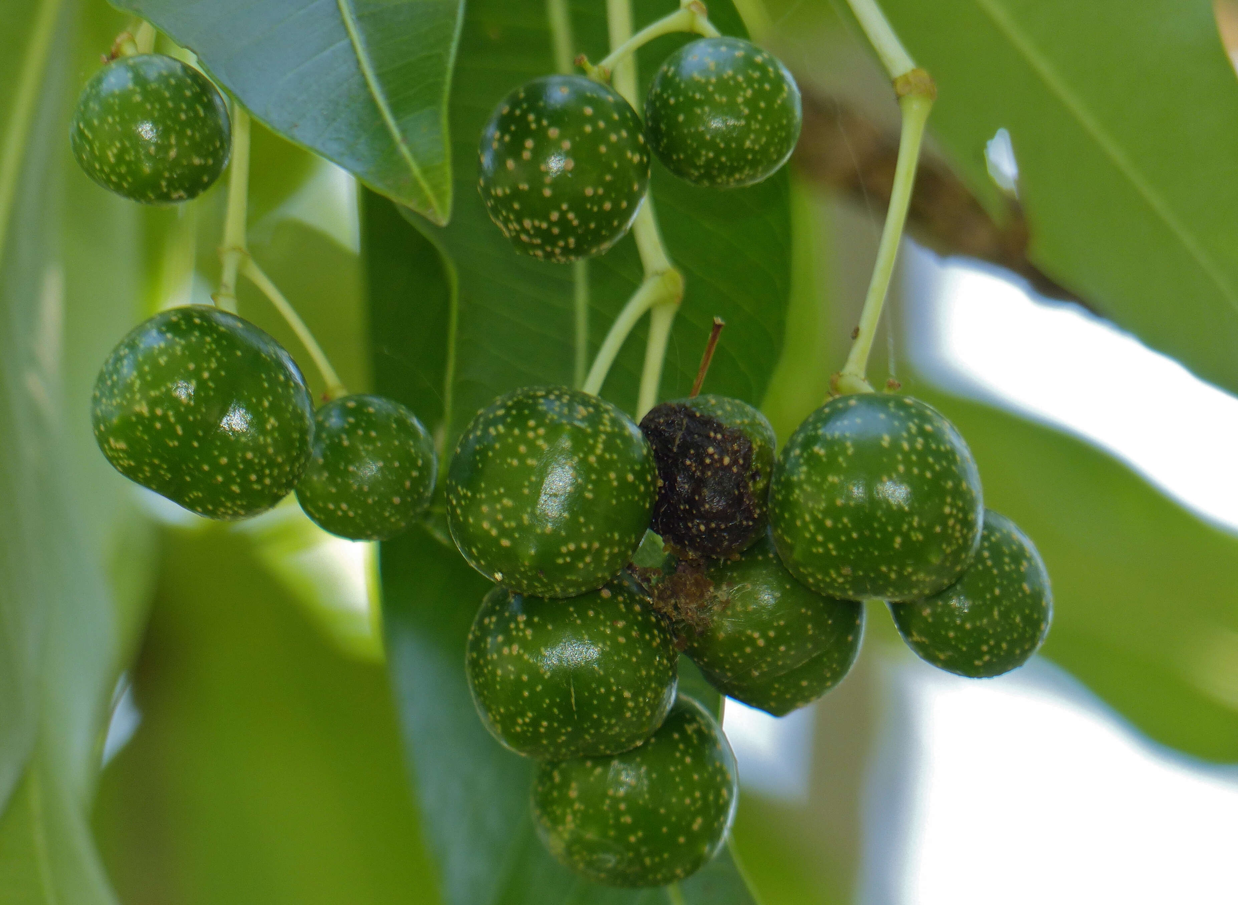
In the real world, how wide is the cluster of green berry @ column 710, row 591? Report lengths in m. No need to be exact.
The real-world width of the cluster of green berry @ column 710, row 591 is close to 0.04 m.
Determine the length of the brown withered fruit @ column 710, row 473. Report lengths in m. No need to be exact.
Judging from the image, the brown withered fruit @ column 710, row 473 is about 0.01 m long.
